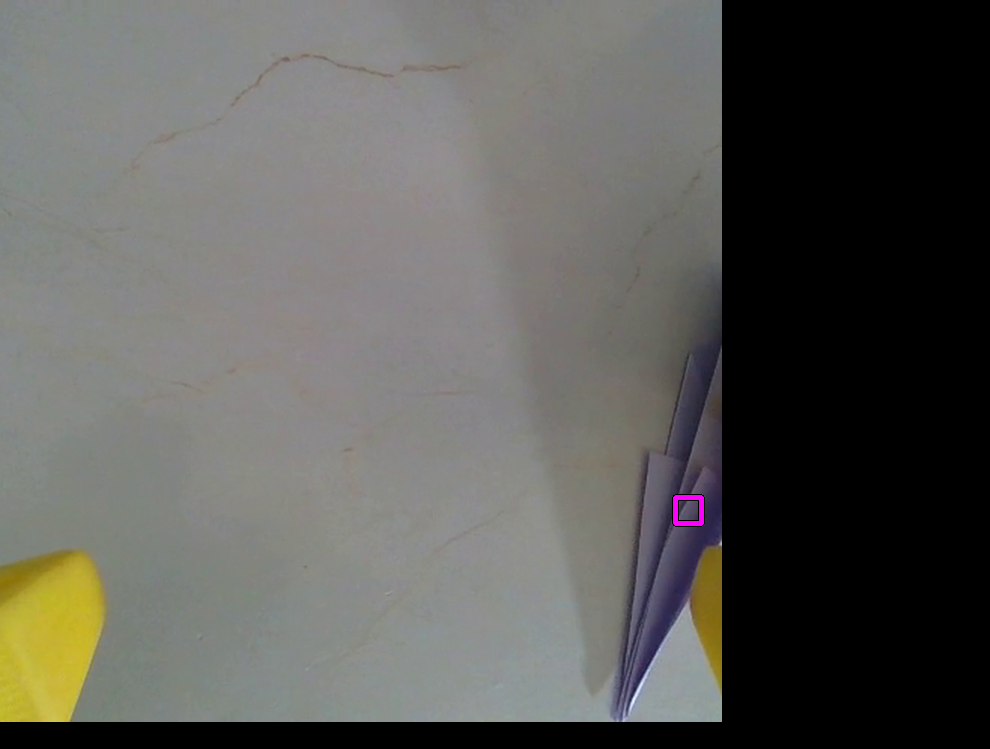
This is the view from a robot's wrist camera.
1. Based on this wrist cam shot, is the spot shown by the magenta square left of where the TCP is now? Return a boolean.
false
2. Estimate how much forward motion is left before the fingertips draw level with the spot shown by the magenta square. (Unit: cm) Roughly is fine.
12 centimetres
